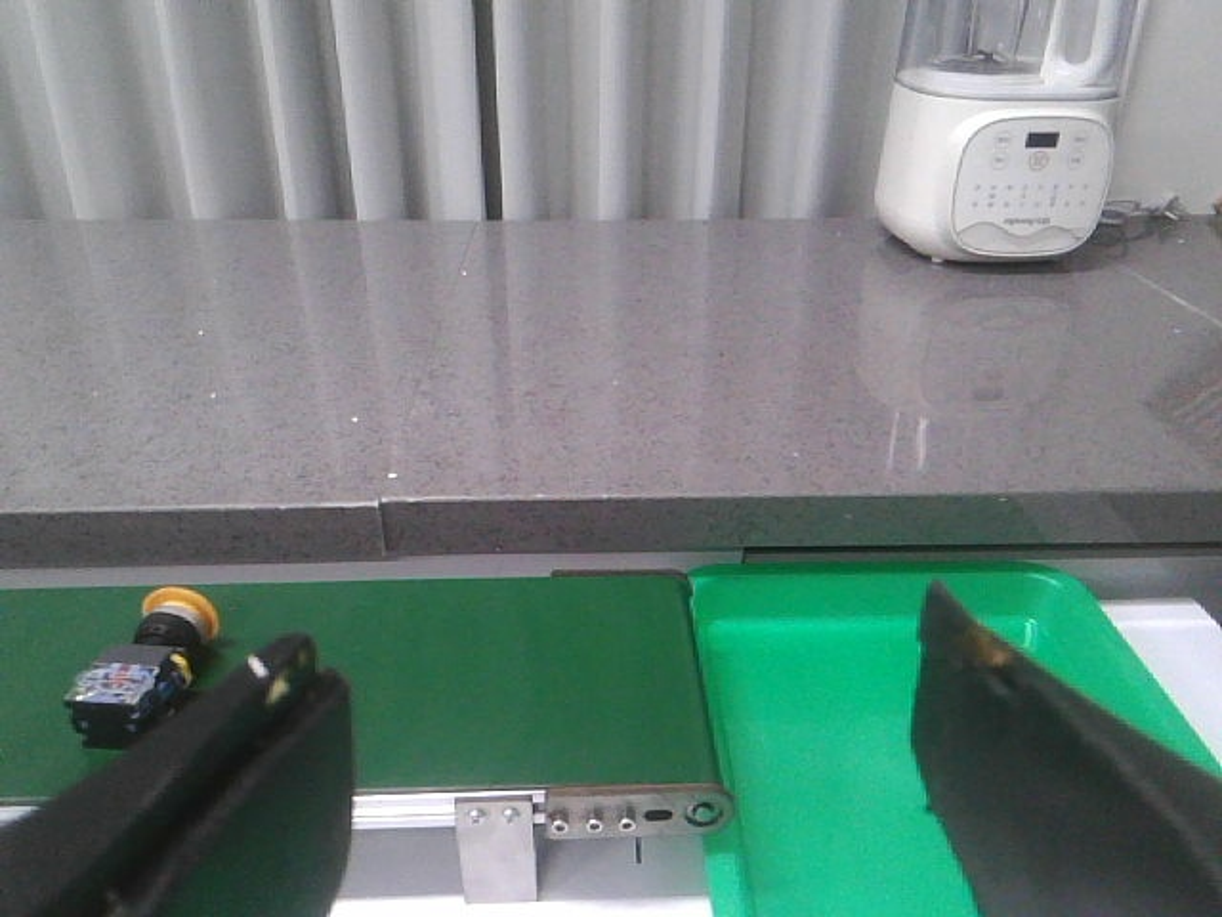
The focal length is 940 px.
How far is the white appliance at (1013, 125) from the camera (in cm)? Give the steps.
Actual span ≈ 20.9 cm
Opposite edges: (892, 104), (1112, 142)
Apparent span = √((1112 − 892)² + (142 − 104)²) = 223 px
Depth = focal length × actual span / apparent span = 940 × 20.9 / 223 = 88.1 cm
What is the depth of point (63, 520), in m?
0.560
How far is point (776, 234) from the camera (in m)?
1.102
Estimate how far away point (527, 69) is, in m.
1.060
